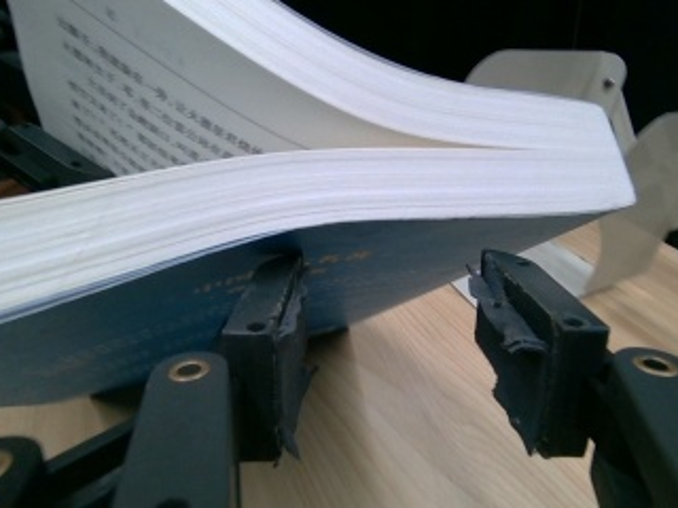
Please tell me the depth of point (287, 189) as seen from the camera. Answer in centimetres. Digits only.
11.3

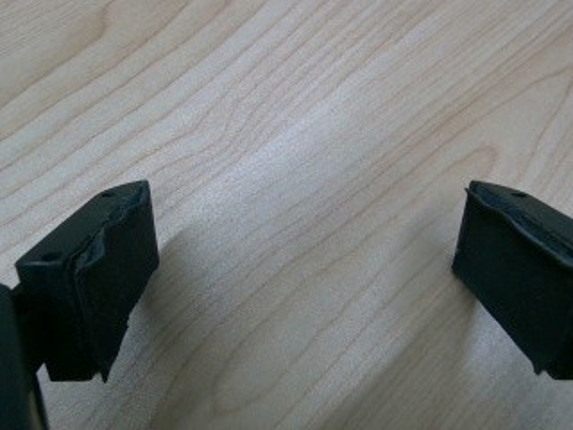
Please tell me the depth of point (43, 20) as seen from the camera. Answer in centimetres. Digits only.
13.7

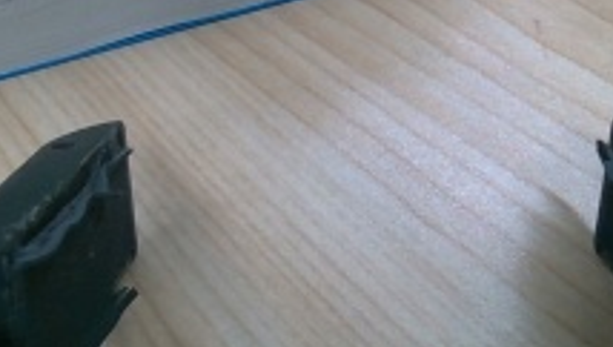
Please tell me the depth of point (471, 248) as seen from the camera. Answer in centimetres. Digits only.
10.4

